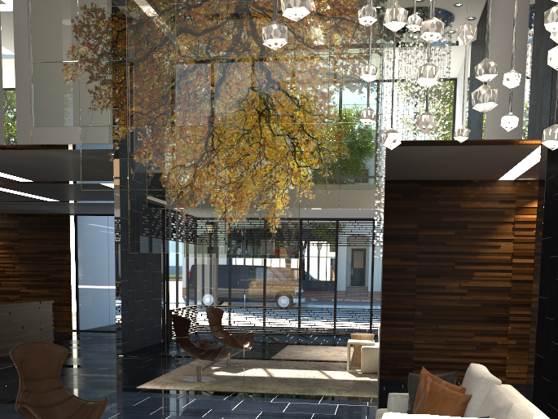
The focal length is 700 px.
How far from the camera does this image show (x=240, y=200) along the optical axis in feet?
21.1

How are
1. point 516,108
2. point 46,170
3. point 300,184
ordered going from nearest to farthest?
1. point 300,184
2. point 516,108
3. point 46,170

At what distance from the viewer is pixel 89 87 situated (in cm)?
672

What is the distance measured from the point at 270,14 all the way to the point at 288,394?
3581 millimetres

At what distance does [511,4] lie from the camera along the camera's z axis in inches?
282

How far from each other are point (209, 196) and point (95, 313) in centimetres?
1150

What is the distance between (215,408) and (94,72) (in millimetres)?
3462

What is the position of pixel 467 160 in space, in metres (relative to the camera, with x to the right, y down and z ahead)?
(2.16, -0.53, 8.34)

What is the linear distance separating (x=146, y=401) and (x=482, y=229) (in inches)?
206

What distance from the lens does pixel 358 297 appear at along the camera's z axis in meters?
7.11

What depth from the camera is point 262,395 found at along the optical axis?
7.16m

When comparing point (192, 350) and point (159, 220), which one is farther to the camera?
point (192, 350)

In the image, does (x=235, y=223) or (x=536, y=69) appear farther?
(x=536, y=69)

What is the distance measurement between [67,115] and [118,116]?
1.60 ft

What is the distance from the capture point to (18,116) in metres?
7.80

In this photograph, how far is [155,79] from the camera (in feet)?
21.8

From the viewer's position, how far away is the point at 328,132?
636 centimetres

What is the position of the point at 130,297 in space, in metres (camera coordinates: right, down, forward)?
(-1.58, 0.93, 7.45)

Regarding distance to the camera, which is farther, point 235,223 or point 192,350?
point 192,350

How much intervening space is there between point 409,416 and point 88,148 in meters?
4.54

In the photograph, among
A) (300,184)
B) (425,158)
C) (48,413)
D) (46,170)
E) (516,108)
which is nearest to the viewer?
(48,413)

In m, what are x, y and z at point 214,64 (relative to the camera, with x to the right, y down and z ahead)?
(-0.56, -1.23, 6.57)

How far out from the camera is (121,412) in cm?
721
